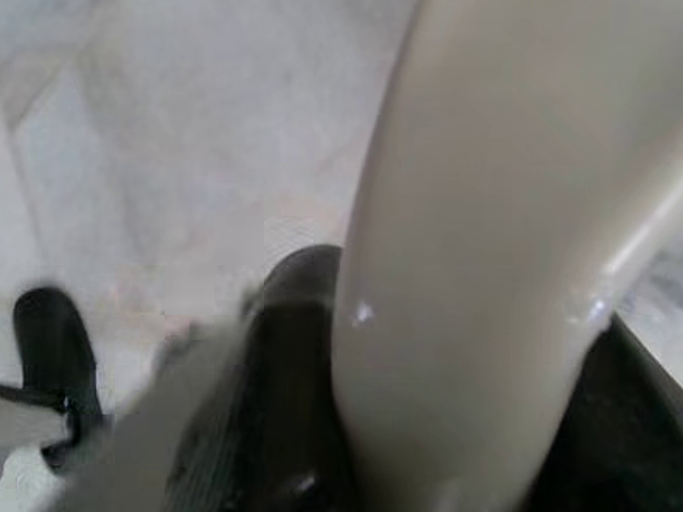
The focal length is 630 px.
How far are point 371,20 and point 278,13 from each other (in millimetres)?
98

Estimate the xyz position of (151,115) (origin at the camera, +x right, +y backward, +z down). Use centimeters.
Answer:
(-20.2, -65.7, -14.9)

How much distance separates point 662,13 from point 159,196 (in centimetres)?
63.5

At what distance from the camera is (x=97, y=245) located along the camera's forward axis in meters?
0.66

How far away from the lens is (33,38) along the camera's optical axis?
659 mm

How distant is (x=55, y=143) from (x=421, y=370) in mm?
692

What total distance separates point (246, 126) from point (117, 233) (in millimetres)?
178

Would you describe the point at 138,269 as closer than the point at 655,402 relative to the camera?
No

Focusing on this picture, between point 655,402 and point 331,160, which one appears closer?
point 655,402

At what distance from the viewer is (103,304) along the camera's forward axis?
665 millimetres

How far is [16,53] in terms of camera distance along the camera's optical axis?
0.66 metres

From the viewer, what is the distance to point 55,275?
26.19 inches

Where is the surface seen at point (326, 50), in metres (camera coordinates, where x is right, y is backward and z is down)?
(-0.016, -0.650, -0.214)

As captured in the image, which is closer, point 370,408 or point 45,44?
point 370,408

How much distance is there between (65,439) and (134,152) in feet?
0.96

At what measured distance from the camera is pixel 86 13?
2.153 ft

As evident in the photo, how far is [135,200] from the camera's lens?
0.66 metres

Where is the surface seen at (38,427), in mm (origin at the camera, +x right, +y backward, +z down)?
(-257, -527, 145)

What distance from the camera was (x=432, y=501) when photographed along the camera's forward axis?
0.206ft

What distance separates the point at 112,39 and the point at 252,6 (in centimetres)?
15.4

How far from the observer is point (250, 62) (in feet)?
2.14
